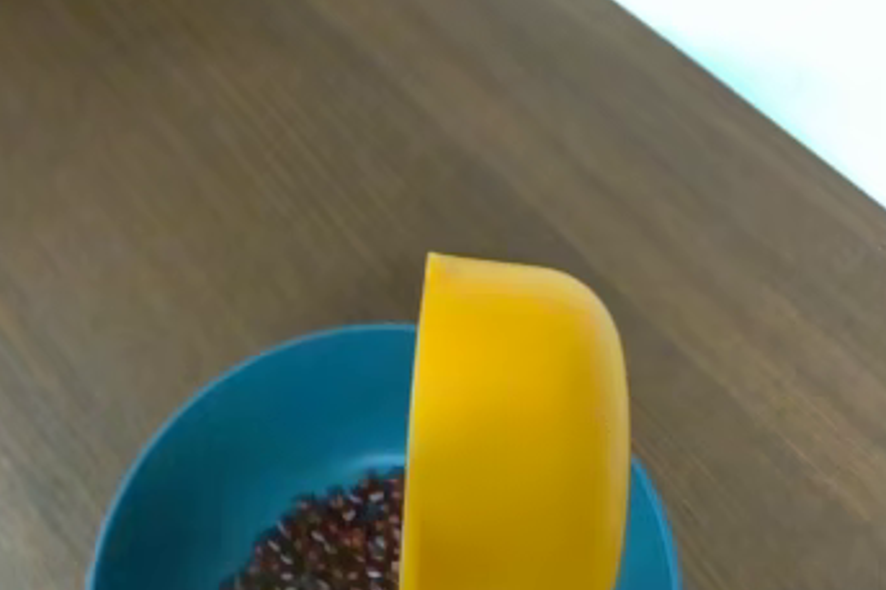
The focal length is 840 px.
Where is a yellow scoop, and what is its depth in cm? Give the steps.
Position in the image: (518, 413)
Endpoints: (407, 457), (628, 471)
Size in the image = √((628 − 407)² + (471 − 457)²) = 221 px
True size ≈ 3.0 cm
Depth = focal length × true size / size in the image = 840 × 3.0 / 221 = 11.4 cm
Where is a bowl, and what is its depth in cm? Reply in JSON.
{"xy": [279, 434], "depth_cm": 29.6}
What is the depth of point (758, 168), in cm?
45.0
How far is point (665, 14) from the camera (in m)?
0.49
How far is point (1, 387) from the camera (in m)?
0.38
